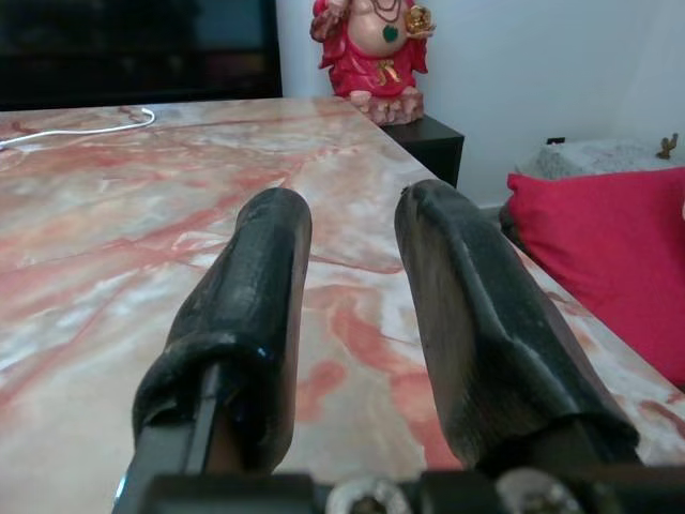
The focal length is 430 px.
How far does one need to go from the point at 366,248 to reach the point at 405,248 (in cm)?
23.7

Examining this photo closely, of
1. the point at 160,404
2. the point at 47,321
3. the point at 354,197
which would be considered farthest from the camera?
the point at 354,197

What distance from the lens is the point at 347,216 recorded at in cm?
38.7

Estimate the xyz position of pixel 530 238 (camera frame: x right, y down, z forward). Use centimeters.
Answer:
(32.8, -2.5, 73.7)

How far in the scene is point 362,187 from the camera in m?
0.445

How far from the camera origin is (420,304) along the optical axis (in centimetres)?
9.3

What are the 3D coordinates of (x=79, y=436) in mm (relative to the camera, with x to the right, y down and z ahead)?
(-120, 85, 200)

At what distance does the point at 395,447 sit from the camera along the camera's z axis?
0.198 metres

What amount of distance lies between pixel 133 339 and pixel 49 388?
0.046m

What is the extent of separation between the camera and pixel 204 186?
1.443 feet

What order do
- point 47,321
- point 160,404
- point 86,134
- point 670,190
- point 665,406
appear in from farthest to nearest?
point 670,190, point 86,134, point 47,321, point 665,406, point 160,404

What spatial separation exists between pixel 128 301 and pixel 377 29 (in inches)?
40.97

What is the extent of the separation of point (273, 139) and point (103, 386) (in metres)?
0.420

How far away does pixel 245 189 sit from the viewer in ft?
1.436

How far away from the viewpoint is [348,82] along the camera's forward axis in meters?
1.172

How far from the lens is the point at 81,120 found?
2.190ft

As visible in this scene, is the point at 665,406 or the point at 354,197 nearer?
the point at 665,406

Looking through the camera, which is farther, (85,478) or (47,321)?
(47,321)

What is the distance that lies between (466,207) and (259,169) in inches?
16.75

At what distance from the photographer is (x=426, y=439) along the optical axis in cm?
20.1

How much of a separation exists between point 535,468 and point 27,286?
33.5 centimetres

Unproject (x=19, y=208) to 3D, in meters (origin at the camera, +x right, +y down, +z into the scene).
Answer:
(-0.297, -0.041, 0.400)

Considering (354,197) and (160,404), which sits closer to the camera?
(160,404)
